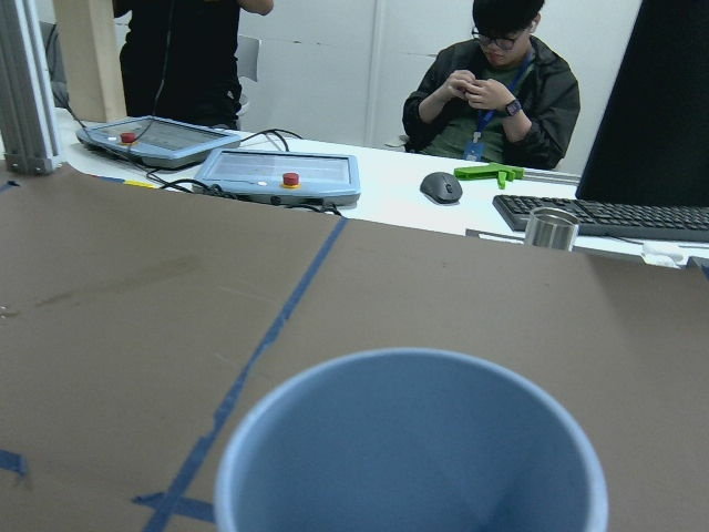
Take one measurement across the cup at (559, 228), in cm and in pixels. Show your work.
Actual size ≈ 5.7 cm
Edge pixels: (527, 224), (577, 231)
Size in the image = √((577 - 527)² + (231 - 224)²) = 50 px
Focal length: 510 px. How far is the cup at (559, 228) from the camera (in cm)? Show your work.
Distance from the camera = focal length · actual size / size in the image = 510 · 5.7 / 50 = 58.1 cm
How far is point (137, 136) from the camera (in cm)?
107.7
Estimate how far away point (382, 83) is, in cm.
236.8
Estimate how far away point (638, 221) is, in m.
0.91
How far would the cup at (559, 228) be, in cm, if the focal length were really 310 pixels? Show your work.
Distance from the camera = focal length · actual size / size in the image = 310 · 5.7 / 50 = 35.3 cm
